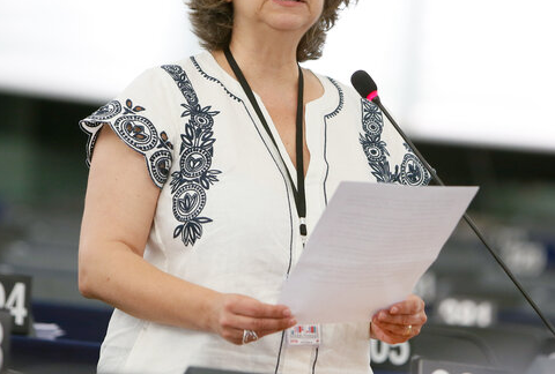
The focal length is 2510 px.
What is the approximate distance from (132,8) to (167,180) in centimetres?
1397

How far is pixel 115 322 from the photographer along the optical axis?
387cm

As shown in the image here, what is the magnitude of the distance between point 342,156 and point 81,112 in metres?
14.4

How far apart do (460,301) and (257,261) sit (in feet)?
13.2

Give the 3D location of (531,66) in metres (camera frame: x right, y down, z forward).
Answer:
(1.87, -0.89, 18.50)

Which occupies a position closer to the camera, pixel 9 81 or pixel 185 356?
pixel 185 356

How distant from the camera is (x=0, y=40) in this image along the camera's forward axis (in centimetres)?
1739

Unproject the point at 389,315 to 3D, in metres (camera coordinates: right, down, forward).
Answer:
(0.17, 0.20, 3.81)

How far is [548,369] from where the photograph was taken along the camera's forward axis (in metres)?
4.87

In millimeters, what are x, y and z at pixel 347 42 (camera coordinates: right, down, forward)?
(499, -1035, 17918)

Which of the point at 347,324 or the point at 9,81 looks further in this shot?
the point at 9,81

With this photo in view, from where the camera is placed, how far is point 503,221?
63.3 feet

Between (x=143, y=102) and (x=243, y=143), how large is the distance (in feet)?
0.59

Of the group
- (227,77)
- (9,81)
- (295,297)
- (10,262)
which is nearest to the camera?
(295,297)

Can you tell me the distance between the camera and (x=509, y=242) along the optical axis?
14.7 meters

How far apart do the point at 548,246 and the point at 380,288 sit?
39.6ft

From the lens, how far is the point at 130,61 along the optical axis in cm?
1773

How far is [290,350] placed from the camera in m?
3.81

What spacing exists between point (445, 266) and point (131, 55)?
19.5 feet

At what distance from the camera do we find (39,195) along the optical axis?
1878 centimetres

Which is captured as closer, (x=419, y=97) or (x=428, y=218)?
(x=428, y=218)

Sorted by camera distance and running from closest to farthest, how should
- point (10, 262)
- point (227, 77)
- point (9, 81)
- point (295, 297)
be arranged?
1. point (295, 297)
2. point (227, 77)
3. point (10, 262)
4. point (9, 81)

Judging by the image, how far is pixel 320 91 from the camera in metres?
4.35
